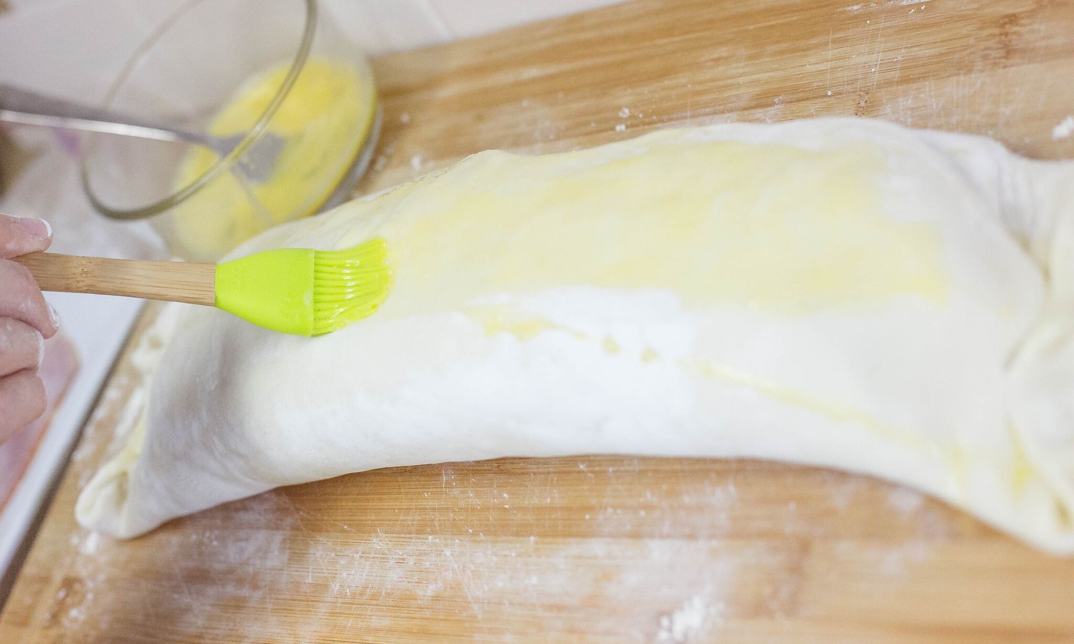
The point at (x=860, y=65) sits 19.4 inches from the camera.
Along the camera's viewing axis, the wooden brush handle is 17.4 inches out.
From the viewpoint of this photo, the pastry brush is 17.6 inches away.
From the pastry brush at pixel (x=240, y=282) to the silicone brush bristle at pixel (x=349, y=284) it is 1.8 inches.
Going straight from the point at (x=860, y=65) to the wooden brush handle at pixel (x=125, y=276) covers 13.7 inches.
distance from the point at (x=789, y=263) to the point at (x=318, y=334) is roughly 8.3 inches
